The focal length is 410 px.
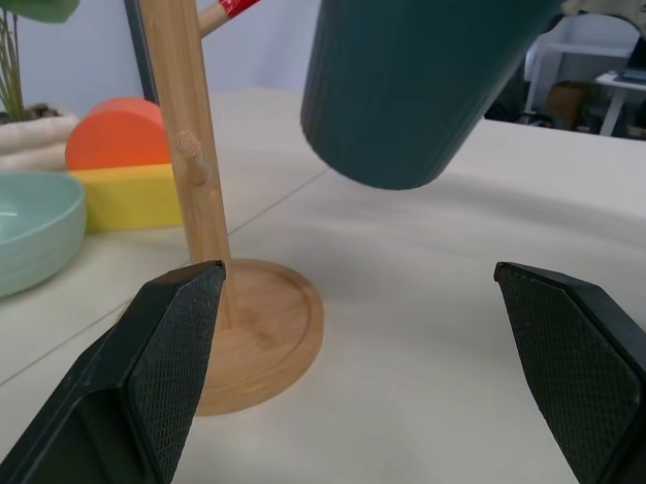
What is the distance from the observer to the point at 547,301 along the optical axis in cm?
7.9

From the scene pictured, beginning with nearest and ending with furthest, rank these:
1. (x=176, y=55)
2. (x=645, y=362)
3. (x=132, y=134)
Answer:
(x=645, y=362) → (x=176, y=55) → (x=132, y=134)

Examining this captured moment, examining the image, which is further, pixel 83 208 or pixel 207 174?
pixel 83 208

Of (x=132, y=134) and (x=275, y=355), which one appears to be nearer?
(x=275, y=355)

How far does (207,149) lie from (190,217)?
0.037 metres

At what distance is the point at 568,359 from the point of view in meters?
0.073

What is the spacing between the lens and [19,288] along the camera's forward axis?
28.6cm

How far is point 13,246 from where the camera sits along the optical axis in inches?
10.14

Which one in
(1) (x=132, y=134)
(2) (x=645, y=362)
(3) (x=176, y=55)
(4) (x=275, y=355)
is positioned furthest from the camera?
(1) (x=132, y=134)

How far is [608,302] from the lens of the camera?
7.2 cm

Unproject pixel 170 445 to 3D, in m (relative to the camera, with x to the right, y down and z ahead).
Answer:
(-0.026, 0.035, 0.069)

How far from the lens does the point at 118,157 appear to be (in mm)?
372

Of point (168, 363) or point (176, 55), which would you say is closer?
point (168, 363)

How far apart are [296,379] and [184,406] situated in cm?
16.8

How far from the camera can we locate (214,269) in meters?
0.096

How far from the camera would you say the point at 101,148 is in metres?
0.367

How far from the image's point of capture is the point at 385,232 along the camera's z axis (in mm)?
371

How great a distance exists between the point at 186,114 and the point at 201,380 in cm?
13.8

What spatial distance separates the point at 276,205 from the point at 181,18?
0.849 feet

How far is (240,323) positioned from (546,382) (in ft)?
0.685

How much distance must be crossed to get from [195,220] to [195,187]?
0.74 inches

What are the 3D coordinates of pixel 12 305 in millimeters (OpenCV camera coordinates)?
(-224, 46, 290)

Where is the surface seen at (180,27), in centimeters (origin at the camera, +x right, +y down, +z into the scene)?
(-5.9, -8.9, 16.7)
